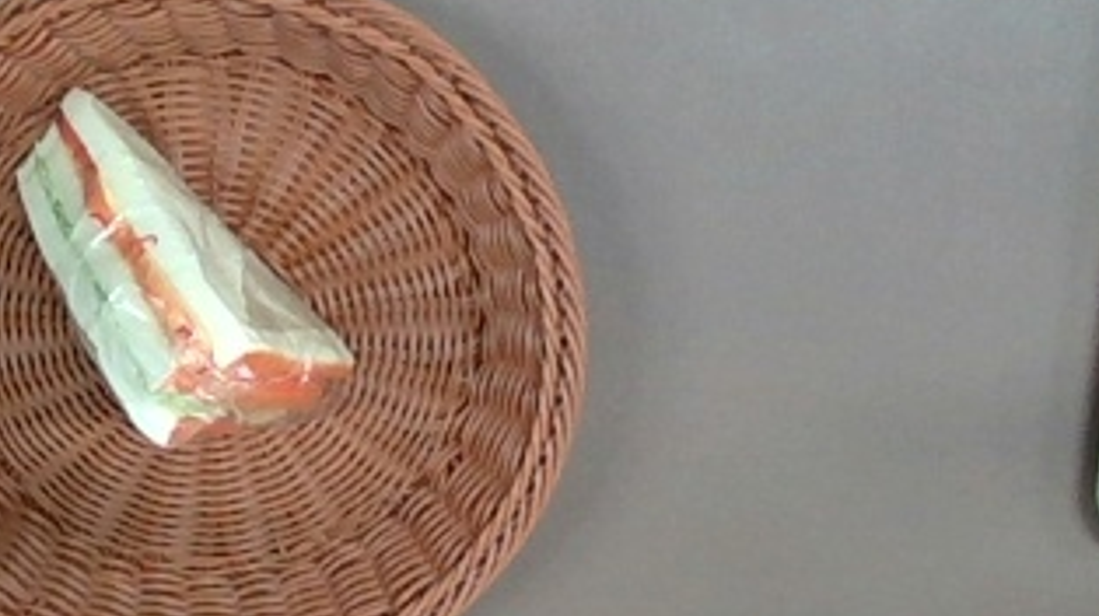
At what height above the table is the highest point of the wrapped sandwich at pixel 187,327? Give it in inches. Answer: about 5.1 inches
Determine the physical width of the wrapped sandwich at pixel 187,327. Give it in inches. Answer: about 2.5 inches
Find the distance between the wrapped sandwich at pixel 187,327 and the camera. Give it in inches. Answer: about 17.5 inches
